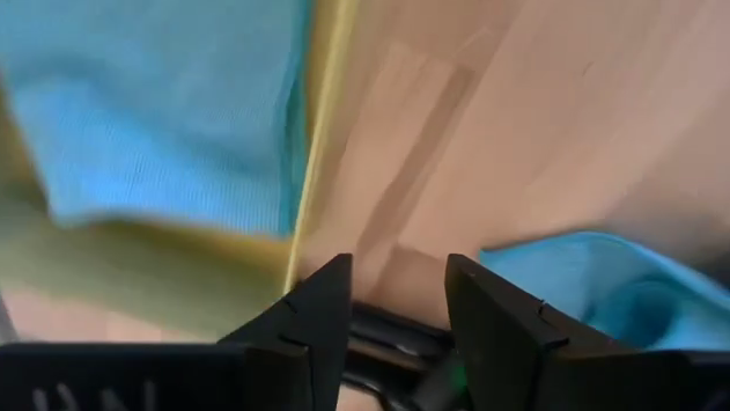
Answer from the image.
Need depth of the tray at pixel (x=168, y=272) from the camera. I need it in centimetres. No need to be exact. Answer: 23 centimetres from the camera.
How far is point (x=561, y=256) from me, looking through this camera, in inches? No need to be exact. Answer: Depth: 8 inches.
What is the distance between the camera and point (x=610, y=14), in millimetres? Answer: Roughly 150 millimetres from the viewpoint.
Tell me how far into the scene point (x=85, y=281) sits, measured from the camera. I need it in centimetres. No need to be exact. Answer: I'd say 22 centimetres.
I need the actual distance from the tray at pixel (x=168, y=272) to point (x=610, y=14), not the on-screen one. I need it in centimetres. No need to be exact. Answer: I'd say 27 centimetres.
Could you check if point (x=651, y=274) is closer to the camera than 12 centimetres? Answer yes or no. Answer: no
